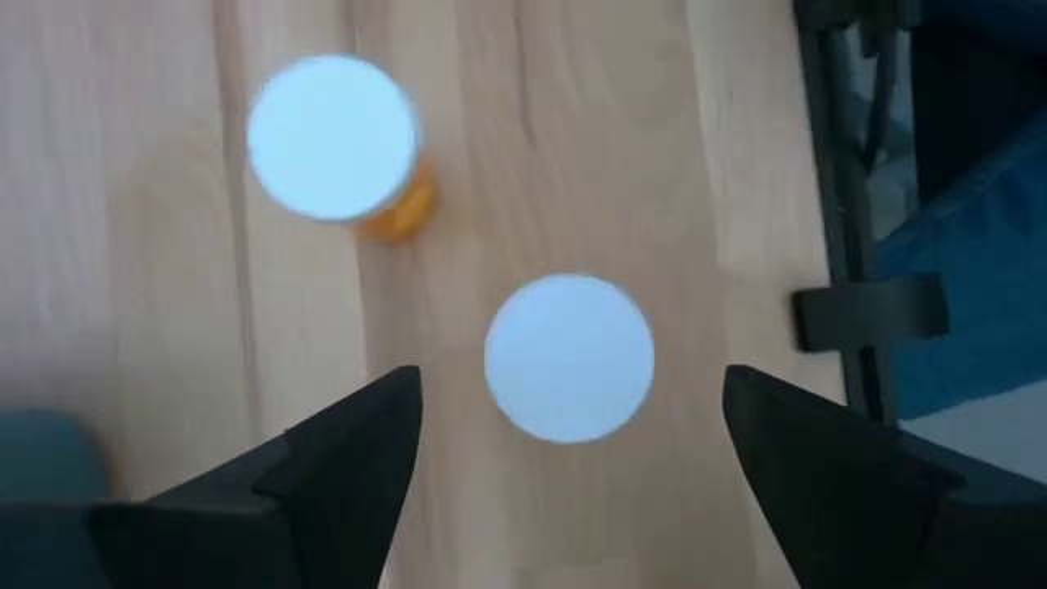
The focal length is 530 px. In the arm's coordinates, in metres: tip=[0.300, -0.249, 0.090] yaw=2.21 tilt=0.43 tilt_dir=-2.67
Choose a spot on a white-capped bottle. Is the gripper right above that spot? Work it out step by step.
White-capped bottle: at (570, 355)
Going straight down, the gripper lands at: (559, 381)
Gap right in the picture ~ 0.003 m
Gap up in the picture ~ 0.006 m
Picture right, in the arm's axes = (cos(yaw), sin(yaw)) = (cos(2.21), sin(2.21)) = (-0.597, 0.803)
Picture up, in the arm's axes = (-sin(yaw), cos(yaw)) = (-0.803, -0.597)
Move = gap right * picture right + gap up * picture up = 0.003 * (-0.597, 0.803) + 0.006 * (-0.803, -0.597) = (-0.007, -0.001) m
New position = tip + move = (0.300, -0.249) + (-0.007, -0.001) = (0.293, -0.250) m
Length of the move = sqrt((-0.007)**2 + (-0.001)**2) = 0.007 m
Lined up (within 0.02 m)? 0.007 < 0.02, so yes
